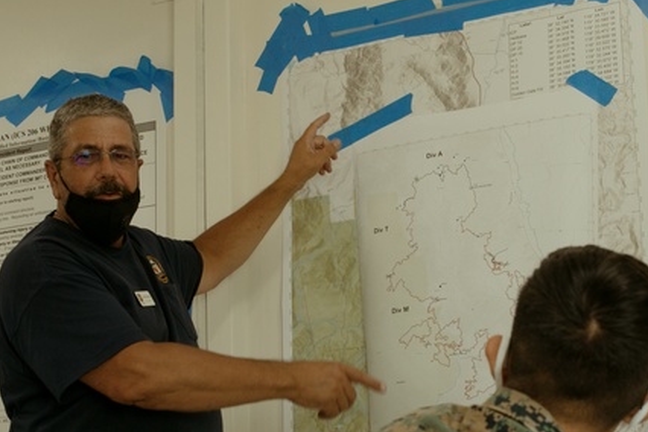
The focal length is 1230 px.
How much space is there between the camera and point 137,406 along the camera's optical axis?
230 centimetres

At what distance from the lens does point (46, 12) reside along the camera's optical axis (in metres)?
3.25

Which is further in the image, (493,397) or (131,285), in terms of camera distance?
(131,285)

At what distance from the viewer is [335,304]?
274cm

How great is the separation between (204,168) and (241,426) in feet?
1.98

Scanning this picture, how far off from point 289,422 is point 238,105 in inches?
29.5

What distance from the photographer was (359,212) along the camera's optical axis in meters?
2.74

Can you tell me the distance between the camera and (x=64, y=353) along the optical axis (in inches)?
87.6

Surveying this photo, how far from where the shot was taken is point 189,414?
7.84ft

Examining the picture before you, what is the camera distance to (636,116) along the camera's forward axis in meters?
2.49

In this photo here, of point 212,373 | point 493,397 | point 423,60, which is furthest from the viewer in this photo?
point 423,60

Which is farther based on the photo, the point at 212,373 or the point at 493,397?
the point at 212,373

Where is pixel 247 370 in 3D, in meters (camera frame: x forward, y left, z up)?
(2.28, 0.14, -0.29)

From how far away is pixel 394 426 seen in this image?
1.37 meters

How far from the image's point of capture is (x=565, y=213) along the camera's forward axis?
251 centimetres

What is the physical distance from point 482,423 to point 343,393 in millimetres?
1053

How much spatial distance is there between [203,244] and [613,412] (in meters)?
1.45

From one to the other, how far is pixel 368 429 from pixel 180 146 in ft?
2.68

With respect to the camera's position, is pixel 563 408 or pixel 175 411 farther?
pixel 175 411

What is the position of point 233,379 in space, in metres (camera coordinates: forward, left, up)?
(2.27, 0.17, -0.30)

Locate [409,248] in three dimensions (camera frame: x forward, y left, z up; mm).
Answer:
(2658, -186, -71)

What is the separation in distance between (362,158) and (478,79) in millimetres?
313

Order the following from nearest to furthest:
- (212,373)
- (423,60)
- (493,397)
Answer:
1. (493,397)
2. (212,373)
3. (423,60)
